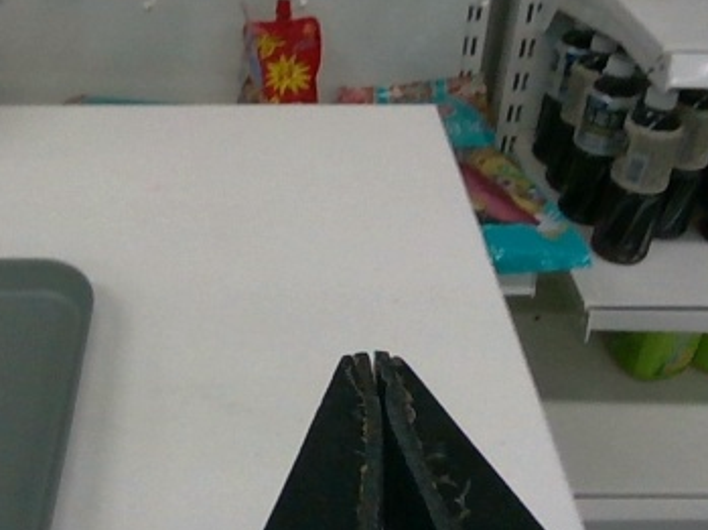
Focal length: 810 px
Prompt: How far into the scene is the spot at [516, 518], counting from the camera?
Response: 7.6 centimetres

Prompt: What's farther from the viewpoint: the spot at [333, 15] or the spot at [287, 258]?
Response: the spot at [333, 15]

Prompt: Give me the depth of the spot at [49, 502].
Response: 31.1 centimetres

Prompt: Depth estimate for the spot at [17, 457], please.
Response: 33.1 centimetres

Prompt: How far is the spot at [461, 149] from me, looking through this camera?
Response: 94.7 centimetres

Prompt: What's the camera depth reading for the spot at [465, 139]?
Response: 96.3 centimetres

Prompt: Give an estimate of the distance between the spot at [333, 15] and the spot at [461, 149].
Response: 24.5 centimetres

